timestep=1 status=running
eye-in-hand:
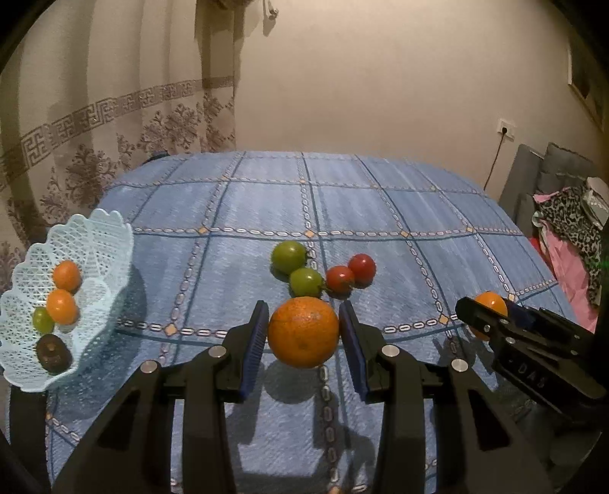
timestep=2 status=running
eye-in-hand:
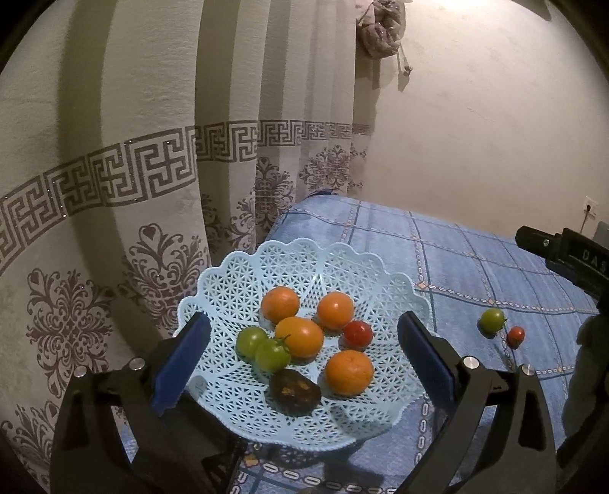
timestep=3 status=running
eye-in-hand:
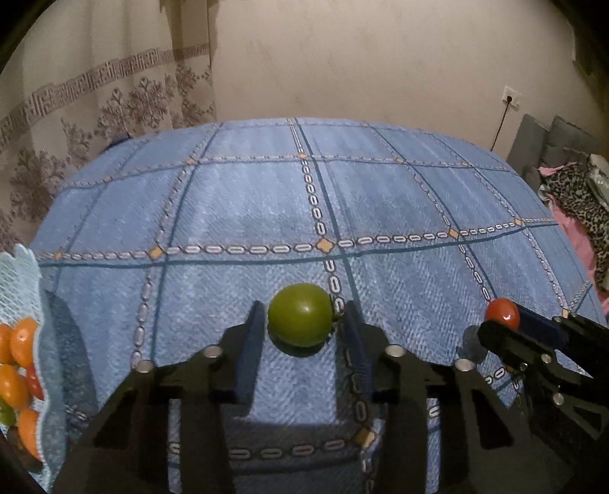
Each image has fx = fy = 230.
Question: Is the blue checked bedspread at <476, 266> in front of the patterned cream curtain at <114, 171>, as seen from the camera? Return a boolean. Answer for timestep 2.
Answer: False

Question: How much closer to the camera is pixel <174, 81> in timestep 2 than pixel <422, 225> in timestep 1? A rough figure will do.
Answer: 19 cm

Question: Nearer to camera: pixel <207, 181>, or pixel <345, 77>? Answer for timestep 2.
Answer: Pixel <207, 181>

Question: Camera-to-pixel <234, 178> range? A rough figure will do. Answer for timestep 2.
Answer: ~26 cm

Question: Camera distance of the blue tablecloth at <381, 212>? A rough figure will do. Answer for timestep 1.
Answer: ~32 cm

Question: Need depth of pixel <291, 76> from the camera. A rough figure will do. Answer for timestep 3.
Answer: ~76 cm

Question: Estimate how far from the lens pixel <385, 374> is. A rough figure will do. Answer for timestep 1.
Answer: ~7 cm

